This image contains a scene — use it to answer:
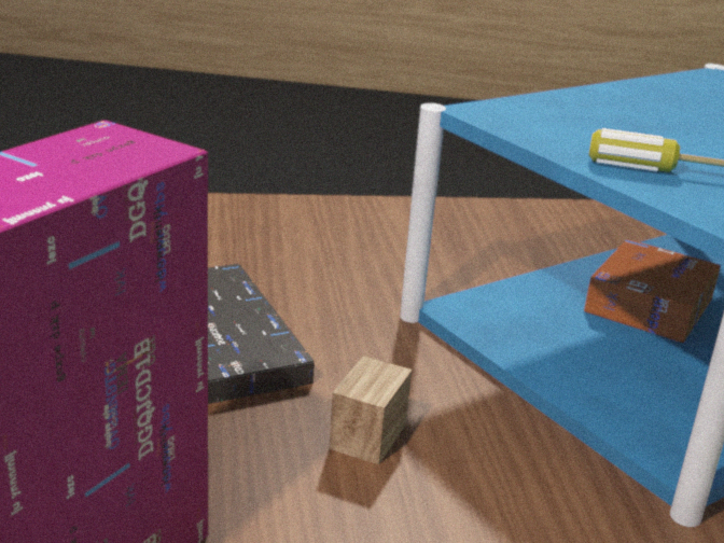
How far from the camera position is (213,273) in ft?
2.347

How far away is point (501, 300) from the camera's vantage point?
723mm

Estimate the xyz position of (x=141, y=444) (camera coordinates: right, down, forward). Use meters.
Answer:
(-0.096, 0.075, 0.419)

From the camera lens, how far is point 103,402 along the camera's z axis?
38.9cm

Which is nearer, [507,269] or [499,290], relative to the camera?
[499,290]

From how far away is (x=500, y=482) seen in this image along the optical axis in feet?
1.795

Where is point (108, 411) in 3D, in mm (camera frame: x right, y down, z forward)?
(-103, 57, 393)

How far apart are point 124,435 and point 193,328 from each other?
0.180ft

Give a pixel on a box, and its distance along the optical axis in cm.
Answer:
(652, 290), 68.8 cm

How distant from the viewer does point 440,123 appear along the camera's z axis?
0.638 meters

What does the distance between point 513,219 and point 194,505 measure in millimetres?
501

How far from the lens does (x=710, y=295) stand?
0.734 m

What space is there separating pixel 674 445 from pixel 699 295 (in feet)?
0.498

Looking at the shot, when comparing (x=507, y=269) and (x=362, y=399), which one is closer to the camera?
(x=362, y=399)

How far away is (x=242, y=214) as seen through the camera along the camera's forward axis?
85.7 cm

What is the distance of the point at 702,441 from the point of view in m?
0.502

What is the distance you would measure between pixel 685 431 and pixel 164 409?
12.85 inches

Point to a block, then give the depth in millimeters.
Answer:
[370,409], 540 millimeters

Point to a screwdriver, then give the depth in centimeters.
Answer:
[662, 154], 54.5 centimeters
